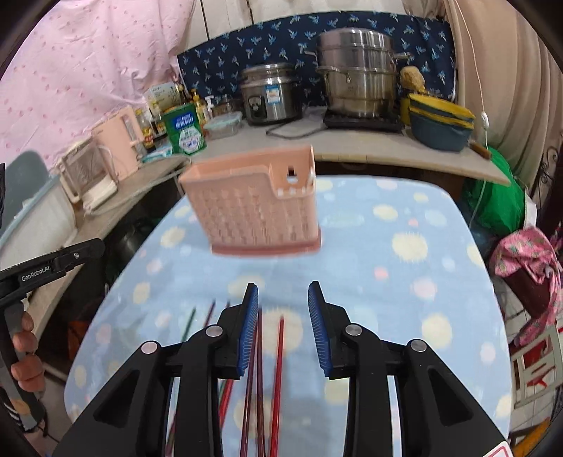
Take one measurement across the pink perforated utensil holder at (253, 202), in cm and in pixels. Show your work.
Physical span ≈ 15.7 cm
Edge pixels: (245, 153), (254, 255)
Span in the image = √((254 − 245)² + (255 − 153)²) = 102 px
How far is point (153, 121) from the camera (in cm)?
84.3
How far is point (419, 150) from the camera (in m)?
0.51
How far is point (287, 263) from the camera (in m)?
0.32
